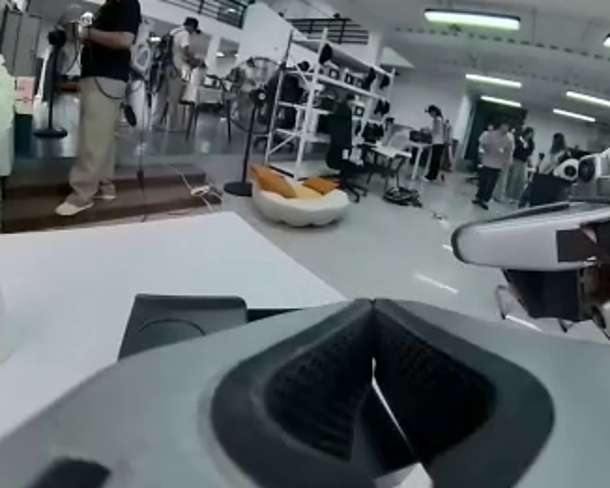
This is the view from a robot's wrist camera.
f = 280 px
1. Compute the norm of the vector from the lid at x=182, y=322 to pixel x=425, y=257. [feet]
7.9
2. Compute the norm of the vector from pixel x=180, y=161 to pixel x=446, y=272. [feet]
9.5
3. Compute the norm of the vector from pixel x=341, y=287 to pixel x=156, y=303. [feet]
5.4
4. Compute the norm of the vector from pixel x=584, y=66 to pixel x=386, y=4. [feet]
11.8
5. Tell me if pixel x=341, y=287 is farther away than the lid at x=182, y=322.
yes
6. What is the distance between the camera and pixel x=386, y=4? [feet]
10.2
